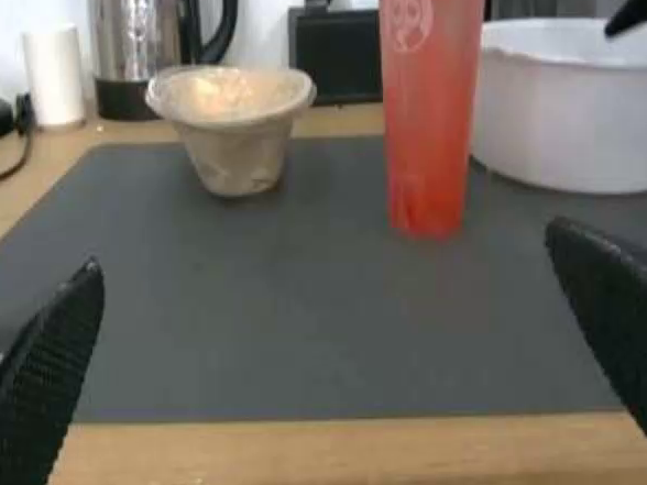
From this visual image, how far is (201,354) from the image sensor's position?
0.954 ft

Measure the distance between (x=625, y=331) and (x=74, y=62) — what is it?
70.5cm

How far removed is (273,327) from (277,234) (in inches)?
4.35

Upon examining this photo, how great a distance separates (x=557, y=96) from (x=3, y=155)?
585mm

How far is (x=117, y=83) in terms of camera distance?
27.35 inches

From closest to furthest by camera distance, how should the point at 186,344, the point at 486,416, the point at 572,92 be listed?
the point at 486,416
the point at 186,344
the point at 572,92

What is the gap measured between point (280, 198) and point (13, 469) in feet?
1.312

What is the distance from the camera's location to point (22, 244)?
1.320 ft

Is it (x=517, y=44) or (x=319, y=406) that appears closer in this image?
(x=319, y=406)

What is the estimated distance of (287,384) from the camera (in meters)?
0.273

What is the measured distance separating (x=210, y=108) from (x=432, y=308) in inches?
12.94

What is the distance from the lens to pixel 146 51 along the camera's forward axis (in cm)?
69.2

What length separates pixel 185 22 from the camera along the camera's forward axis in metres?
0.731

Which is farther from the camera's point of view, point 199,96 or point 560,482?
point 199,96

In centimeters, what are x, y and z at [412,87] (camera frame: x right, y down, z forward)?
(6.0, -8.0, 37.4)

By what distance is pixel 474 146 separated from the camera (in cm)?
53.4

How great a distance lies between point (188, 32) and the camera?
739 millimetres

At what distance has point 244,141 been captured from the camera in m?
0.427

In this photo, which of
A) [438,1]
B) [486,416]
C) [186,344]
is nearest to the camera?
[486,416]

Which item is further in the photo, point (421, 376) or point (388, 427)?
point (421, 376)

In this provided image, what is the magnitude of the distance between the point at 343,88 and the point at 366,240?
380 mm

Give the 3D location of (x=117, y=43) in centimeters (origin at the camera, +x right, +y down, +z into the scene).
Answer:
(-27.3, -19.7, 68.3)

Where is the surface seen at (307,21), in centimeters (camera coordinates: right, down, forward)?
(-2.2, -22.4, 71.9)
